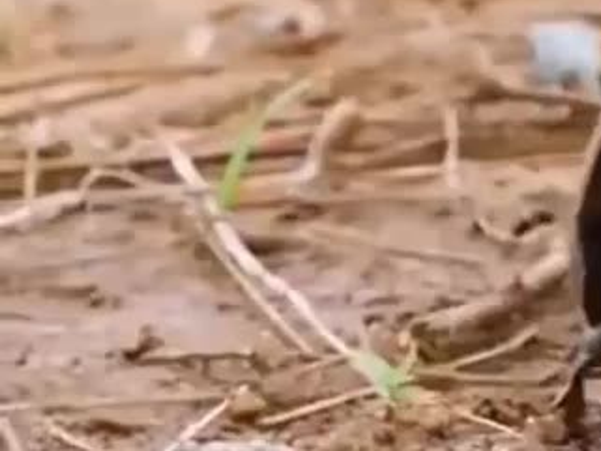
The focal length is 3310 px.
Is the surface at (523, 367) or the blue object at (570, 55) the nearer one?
the surface at (523, 367)

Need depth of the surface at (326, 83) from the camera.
approx. 28.3 cm

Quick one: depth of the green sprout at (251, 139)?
approx. 26.1 cm

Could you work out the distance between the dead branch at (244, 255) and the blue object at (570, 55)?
approx. 4.5 cm

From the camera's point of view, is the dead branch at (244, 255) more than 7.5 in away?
yes

